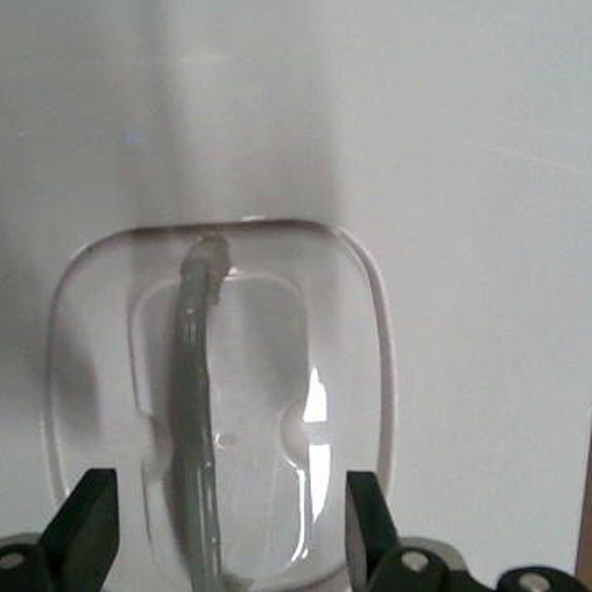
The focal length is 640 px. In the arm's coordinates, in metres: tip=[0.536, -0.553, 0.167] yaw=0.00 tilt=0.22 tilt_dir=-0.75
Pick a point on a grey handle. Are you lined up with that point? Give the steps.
Grey handle: at (196, 439)
Where the gripper would land: (222, 481)
Offset right in the image ≈ -0.007 m
Offset up in the image ≈ 0.016 m
Image right, in the arm's axes = (cos(yaw), sin(yaw)) = (cos(0.00), sin(0.00)) = (1.000, 0.000)
Image up, in the arm's axes = (-sin(yaw), cos(yaw)) = (0.000, 1.000)
Move = offset right × image right + offset up × image up = -0.007 × (1.000, 0.000) + 0.016 × (0.000, 1.000) = (-0.007, 0.016) m
New position = tip + move = (0.536, -0.553) + (-0.007, 0.016) = (0.529, -0.537) m
Distance to move = √((-0.007)² + 0.016²) = 0.017 m
Lined up (within 0.02 m)? 0.017 < 0.02, so yes
